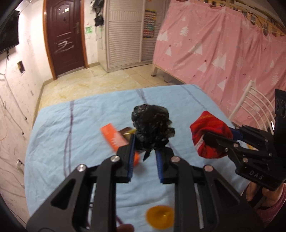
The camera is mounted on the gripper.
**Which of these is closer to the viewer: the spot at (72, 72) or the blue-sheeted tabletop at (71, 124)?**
The blue-sheeted tabletop at (71, 124) is closer to the camera.

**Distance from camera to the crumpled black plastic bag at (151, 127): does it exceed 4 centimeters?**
Yes.

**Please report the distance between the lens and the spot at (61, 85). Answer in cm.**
Looks like 163.1 centimeters.

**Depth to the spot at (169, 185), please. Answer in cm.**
About 15.2 centimeters.

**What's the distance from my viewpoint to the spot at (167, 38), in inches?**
55.1 inches or so.

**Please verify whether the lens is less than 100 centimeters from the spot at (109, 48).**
No.

